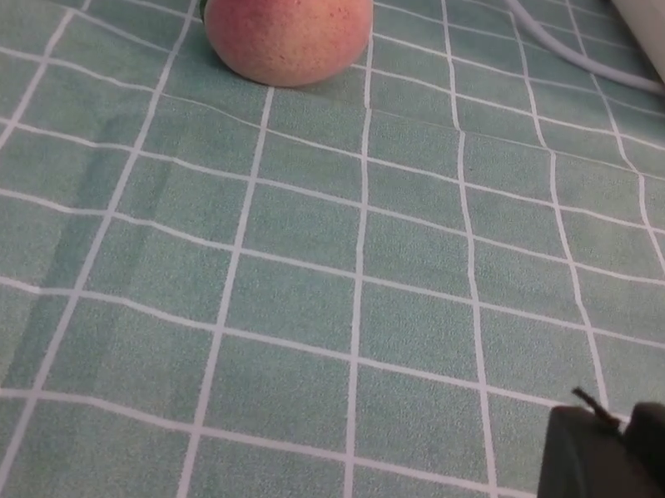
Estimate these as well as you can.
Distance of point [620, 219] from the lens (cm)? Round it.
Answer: roughly 36 cm
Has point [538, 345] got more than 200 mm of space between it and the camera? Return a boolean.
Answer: true
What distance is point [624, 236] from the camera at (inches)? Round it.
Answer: roughly 14 in
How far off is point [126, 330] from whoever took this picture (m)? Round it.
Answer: roughly 0.22 m
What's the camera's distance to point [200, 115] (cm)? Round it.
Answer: roughly 31 cm
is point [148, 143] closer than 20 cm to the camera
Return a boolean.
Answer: false
